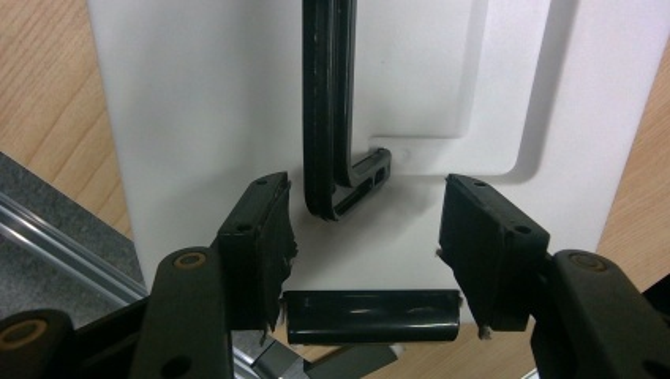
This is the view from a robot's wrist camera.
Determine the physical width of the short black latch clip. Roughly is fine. 21 millimeters.
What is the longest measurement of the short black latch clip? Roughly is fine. 68 millimeters.
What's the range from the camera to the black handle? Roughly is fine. 69 millimeters.
